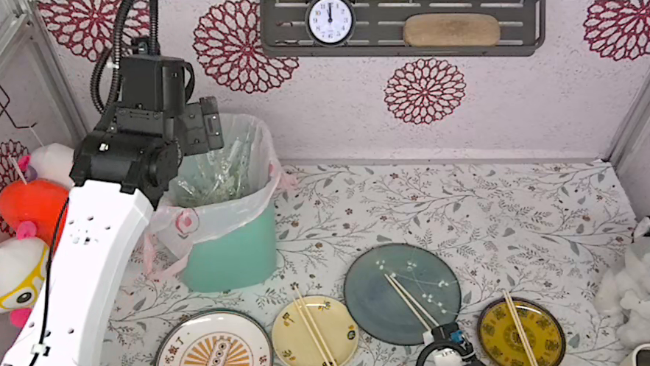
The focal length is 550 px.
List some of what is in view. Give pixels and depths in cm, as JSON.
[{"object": "dark green glass plate", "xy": [375, 306], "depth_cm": 99.5}, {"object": "yellow black patterned plate", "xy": [499, 338], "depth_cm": 96.3}]
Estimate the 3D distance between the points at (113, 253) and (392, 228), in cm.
71.9
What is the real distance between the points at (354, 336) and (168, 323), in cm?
33.5
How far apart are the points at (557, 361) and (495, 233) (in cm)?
28.8
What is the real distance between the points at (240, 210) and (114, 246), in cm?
35.3
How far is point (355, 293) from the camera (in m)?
1.00
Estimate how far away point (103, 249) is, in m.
0.47
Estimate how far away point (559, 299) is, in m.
1.02
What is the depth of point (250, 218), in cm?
83.3
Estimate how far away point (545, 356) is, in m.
0.94
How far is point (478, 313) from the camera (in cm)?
99.2
